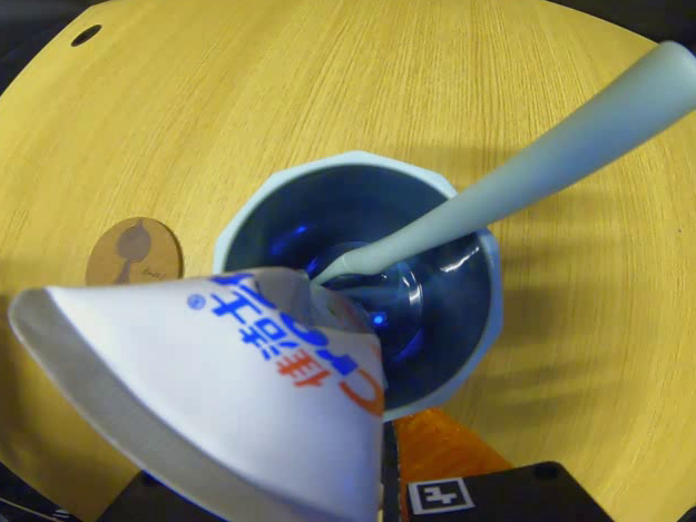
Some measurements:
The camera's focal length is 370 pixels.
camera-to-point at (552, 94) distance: 0.208m
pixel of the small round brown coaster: (135, 253)
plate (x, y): can't see any plate
